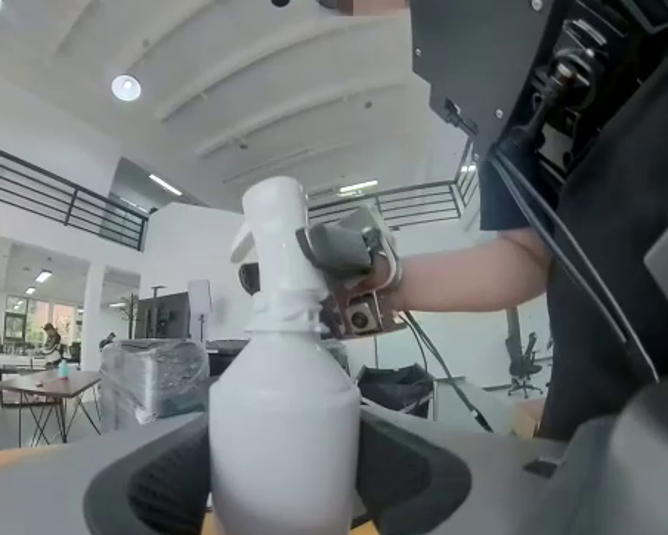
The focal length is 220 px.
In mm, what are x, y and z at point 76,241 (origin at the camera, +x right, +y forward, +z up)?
(-4960, 2599, 750)

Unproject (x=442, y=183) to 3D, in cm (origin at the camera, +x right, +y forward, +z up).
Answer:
(269.6, 540.0, 205.3)

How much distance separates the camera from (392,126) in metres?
6.371

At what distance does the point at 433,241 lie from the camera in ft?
16.058

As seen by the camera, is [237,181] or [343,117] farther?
[237,181]

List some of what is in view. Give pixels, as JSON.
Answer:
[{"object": "white spray bottle", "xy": [283, 442]}]

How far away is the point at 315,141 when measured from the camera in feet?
22.268

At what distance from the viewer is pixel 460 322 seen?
16.763ft

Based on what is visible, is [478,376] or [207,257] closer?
[207,257]

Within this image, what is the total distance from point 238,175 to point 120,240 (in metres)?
4.857

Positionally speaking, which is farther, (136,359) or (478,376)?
(478,376)

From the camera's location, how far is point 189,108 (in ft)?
15.522

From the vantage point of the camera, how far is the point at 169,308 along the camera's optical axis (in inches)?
116.52

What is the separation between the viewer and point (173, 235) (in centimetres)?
403.2

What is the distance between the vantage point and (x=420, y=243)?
16.186 ft

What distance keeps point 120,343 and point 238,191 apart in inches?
334.42

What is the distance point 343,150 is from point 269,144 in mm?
2393

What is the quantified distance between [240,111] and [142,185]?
3.949 meters
